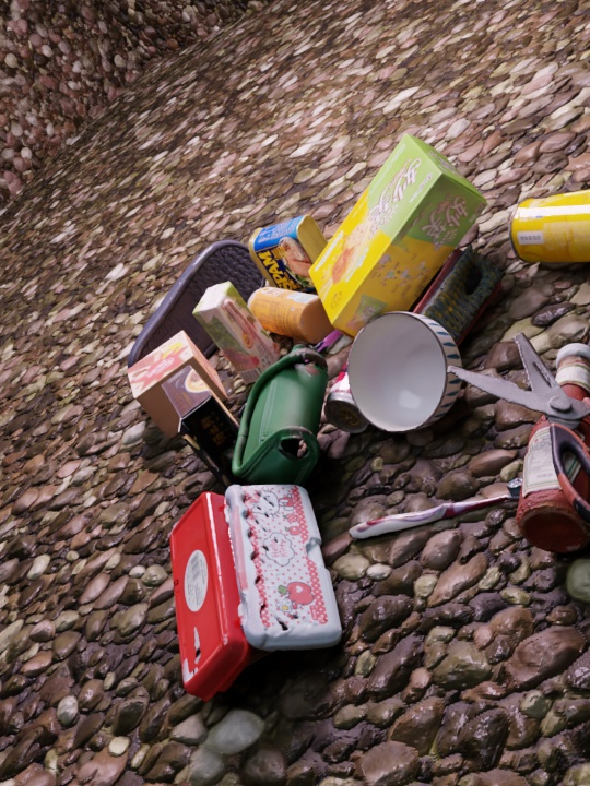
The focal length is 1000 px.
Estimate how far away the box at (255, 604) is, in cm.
88.1
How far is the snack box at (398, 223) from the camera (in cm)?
114.8
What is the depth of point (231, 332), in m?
1.21
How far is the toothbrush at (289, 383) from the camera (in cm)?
118.6
